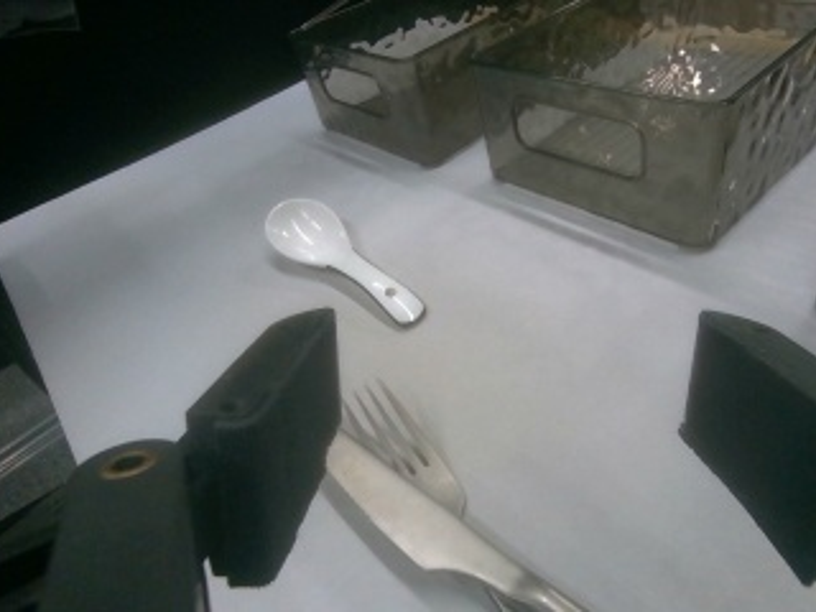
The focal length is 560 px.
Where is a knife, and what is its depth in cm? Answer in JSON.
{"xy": [432, 536], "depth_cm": 18.1}
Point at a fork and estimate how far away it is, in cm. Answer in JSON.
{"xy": [393, 439], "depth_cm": 22.7}
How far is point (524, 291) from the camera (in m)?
0.277
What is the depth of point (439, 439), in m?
0.224
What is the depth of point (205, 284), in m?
0.338
